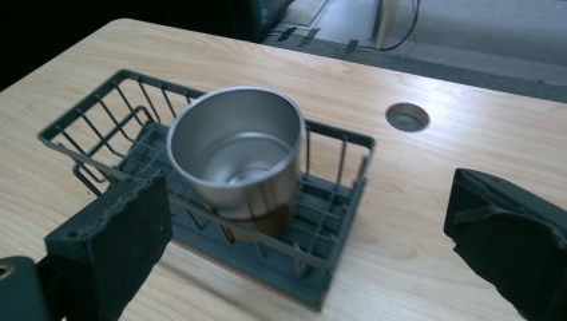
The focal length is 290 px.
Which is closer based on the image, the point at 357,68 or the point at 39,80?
the point at 357,68

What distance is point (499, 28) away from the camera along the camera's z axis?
1547 mm

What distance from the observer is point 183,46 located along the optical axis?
1.558 feet

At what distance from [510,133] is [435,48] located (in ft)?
4.587

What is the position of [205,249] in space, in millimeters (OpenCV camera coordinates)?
(-65, 75, 244)

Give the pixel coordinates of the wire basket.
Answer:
[334,257]

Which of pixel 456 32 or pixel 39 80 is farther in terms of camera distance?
pixel 456 32

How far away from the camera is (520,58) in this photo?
1.393m

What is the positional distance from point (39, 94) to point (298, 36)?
1426 mm

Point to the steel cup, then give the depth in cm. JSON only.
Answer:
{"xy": [236, 153], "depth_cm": 22.4}

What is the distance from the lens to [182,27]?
1314 millimetres

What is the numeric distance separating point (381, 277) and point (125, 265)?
217 mm

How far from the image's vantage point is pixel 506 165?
0.957 feet

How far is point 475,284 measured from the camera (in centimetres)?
22.6

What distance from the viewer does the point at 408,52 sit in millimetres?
1484

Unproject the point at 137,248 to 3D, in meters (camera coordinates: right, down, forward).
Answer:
(-0.035, 0.021, 0.070)

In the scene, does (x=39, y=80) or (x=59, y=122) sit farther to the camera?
(x=39, y=80)

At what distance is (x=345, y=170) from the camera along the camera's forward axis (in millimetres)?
301

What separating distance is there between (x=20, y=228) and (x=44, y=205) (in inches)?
1.08
